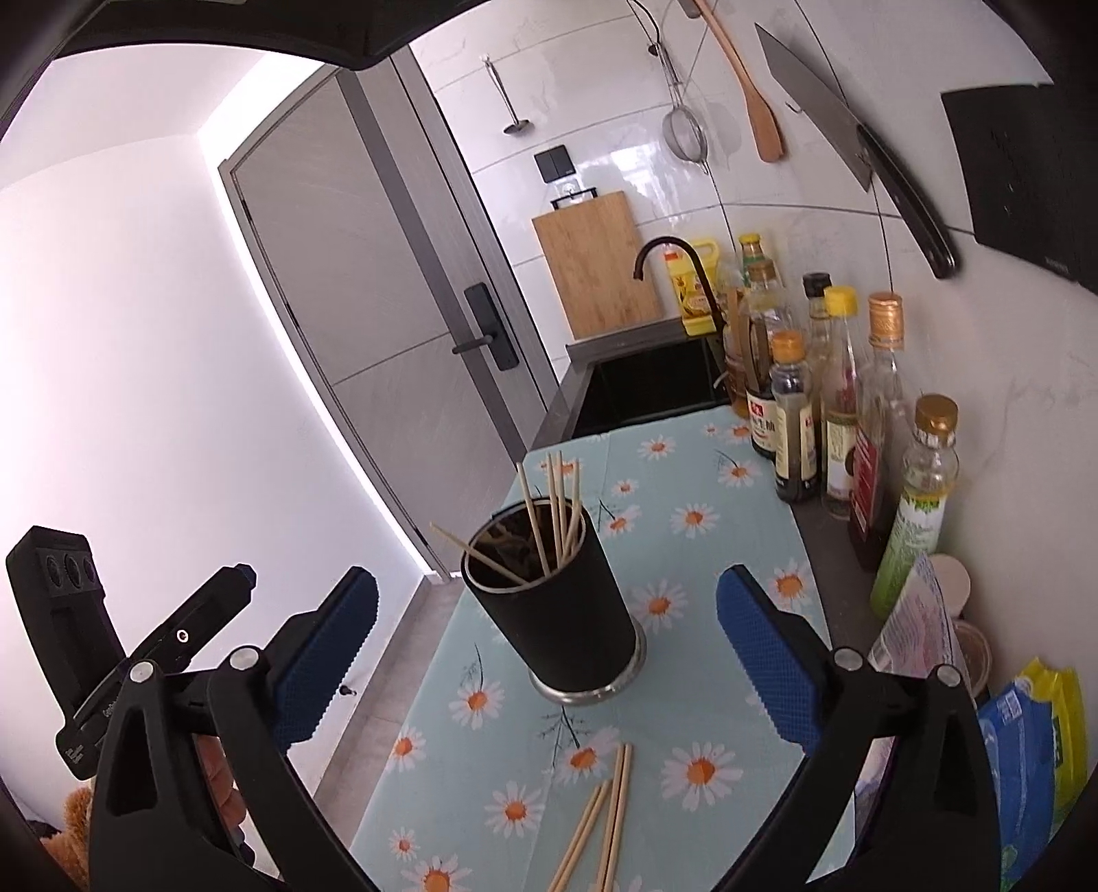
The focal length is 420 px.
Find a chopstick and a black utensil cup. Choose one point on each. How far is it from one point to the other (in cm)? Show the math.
Chopstick: pixel (489, 562), depth ≈ 33.3 cm
Black utensil cup: pixel (577, 639), depth ≈ 30.3 cm
Gap in the image plane ≈ 8.9 cm
Depth gap = 33.3 − 30.3 = 3.0 cm
Total distance = √(gap in the image plane² + depth gap²) = √(8.9² + 3.0²) = 9.4 cm
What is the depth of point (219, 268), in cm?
111.2
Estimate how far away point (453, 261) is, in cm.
113.6
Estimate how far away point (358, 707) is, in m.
1.363
